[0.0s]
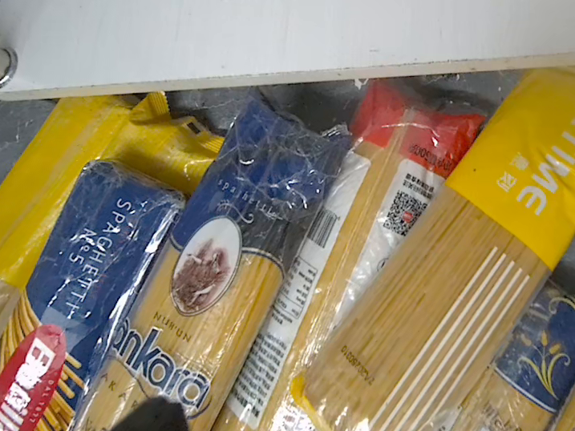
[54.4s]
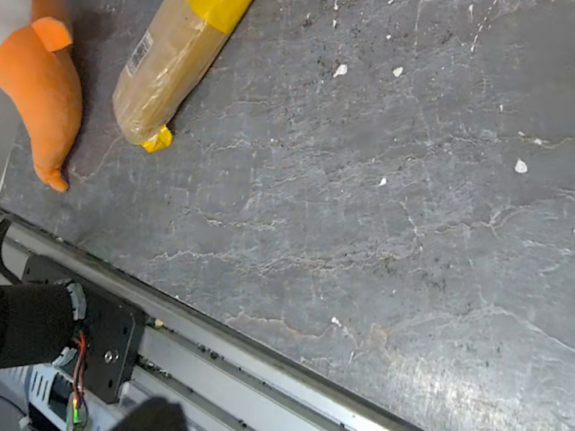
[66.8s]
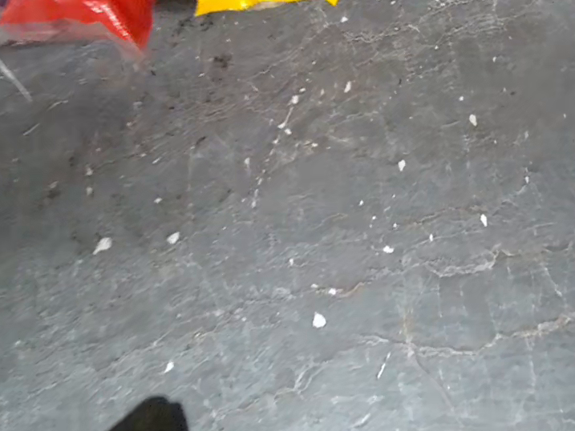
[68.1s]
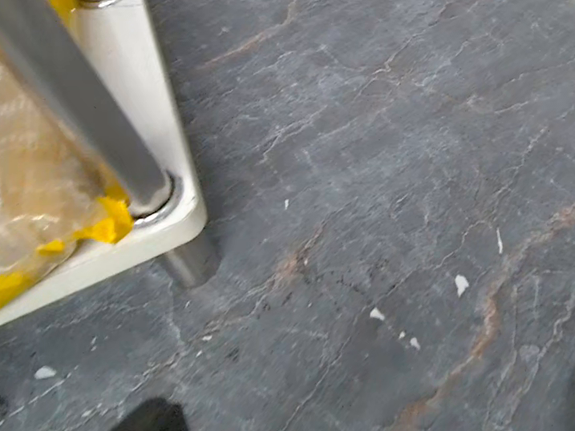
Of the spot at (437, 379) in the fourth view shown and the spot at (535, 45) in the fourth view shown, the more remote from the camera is the spot at (535, 45) in the fourth view shown.
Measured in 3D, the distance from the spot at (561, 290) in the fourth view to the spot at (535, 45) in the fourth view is 18.4 cm.
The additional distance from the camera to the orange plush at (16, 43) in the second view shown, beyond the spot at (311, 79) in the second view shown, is 19.5 cm.
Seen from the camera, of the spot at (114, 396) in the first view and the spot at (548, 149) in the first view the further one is the spot at (114, 396) in the first view.
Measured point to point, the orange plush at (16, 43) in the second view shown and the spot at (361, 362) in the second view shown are 46.5 cm apart.
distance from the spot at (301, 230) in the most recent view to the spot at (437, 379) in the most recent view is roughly 11.0 cm
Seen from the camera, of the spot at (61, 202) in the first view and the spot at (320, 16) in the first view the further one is the spot at (61, 202) in the first view.
